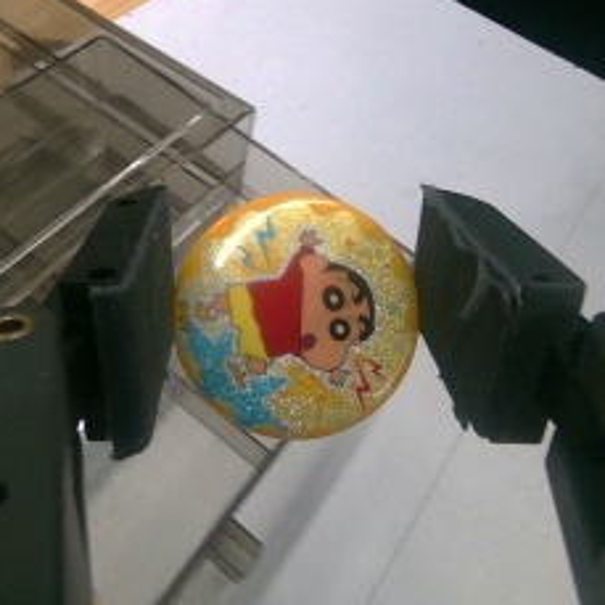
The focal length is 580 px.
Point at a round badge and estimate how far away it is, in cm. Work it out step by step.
Position in the image: (297, 318)
Edges: (295, 194), (295, 437)
Apparent span = 437 − 194 = 243 px
Real span ≈ 3.9 cm
Distance = focal length × real span ÷ apparent span = 580 × 3.9 ÷ 243 = 9.3 cm
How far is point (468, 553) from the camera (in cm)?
22.2
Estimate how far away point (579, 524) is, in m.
0.07
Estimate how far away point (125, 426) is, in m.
0.08
